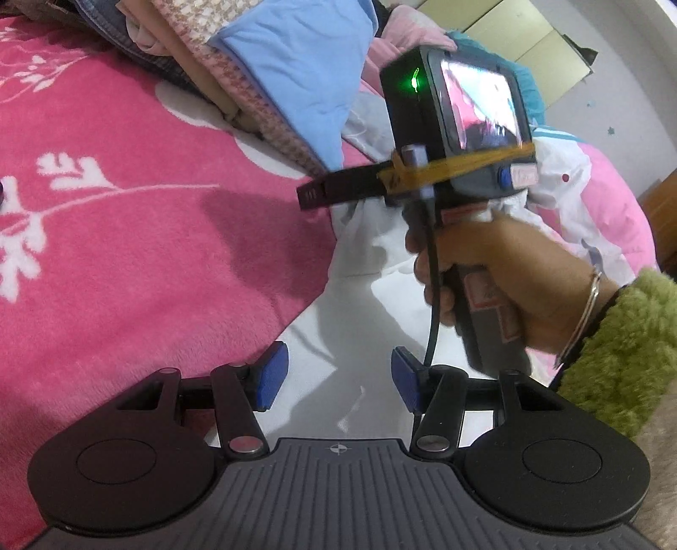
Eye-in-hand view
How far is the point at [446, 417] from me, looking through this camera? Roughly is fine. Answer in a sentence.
It's roughly 7 cm from the lens.

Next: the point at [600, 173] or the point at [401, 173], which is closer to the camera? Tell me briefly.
Going with the point at [401, 173].

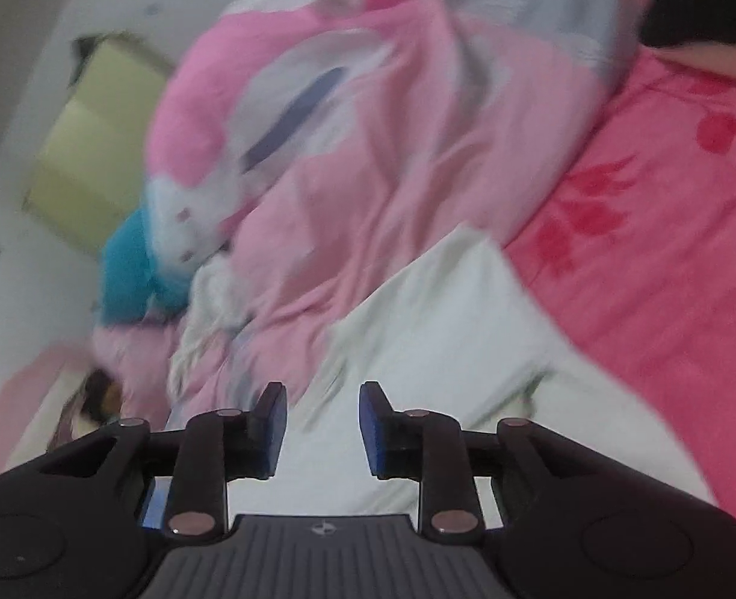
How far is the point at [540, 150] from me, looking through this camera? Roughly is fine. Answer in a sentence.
It's roughly 38 cm from the lens.

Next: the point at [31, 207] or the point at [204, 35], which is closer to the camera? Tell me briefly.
Going with the point at [204, 35].

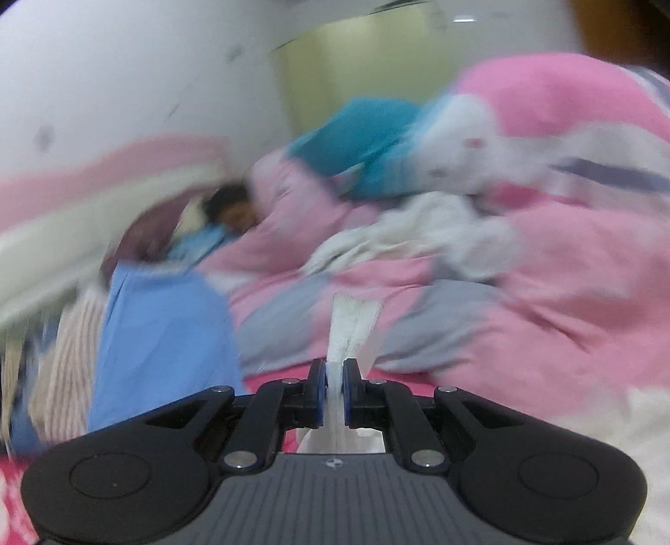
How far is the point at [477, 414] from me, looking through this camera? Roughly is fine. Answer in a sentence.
It's roughly 7 cm from the lens.

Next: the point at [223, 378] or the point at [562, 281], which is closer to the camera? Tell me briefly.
Going with the point at [562, 281].

